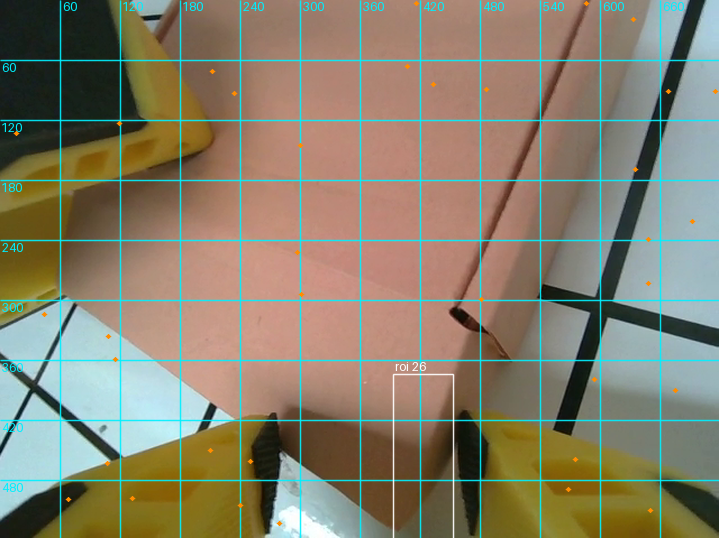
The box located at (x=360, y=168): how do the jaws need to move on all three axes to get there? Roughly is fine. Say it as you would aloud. zero centimetres to the left, five centimetres up, three centimetres forward
